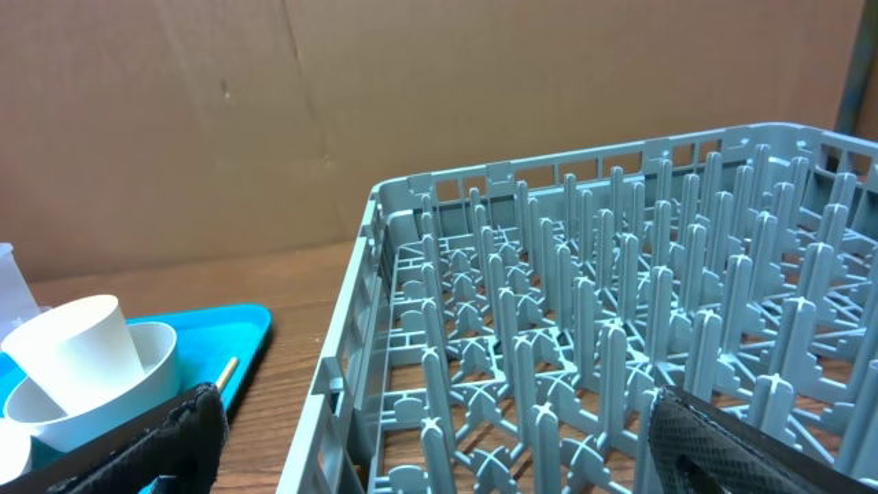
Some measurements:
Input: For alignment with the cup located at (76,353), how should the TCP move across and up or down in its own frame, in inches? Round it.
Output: left 11, down 6
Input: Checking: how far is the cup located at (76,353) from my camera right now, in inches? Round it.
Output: 13
